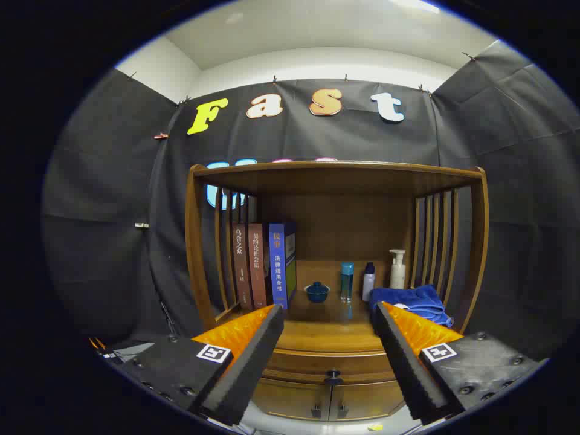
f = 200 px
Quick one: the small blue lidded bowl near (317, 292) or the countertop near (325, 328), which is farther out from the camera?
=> small blue lidded bowl
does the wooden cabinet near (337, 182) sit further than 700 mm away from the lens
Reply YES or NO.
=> NO
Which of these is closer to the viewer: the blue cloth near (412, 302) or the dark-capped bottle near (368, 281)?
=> blue cloth
